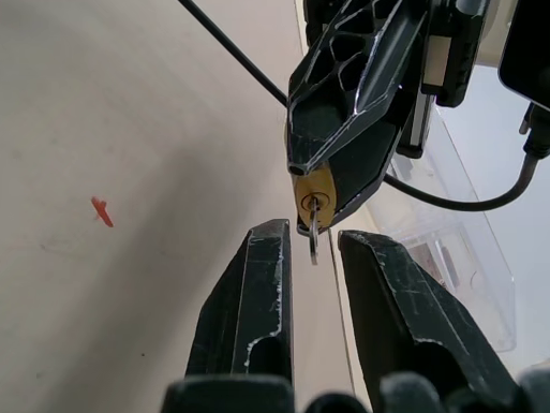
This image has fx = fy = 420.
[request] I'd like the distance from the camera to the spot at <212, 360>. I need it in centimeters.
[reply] approximately 6.5cm
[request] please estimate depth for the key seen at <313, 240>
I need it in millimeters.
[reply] approximately 112mm
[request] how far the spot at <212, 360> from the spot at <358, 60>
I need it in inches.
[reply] approximately 3.0in
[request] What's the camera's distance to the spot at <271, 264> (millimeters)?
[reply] approximately 80mm
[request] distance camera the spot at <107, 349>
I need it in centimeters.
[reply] approximately 17.3cm
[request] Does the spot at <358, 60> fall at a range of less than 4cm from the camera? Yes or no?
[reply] no
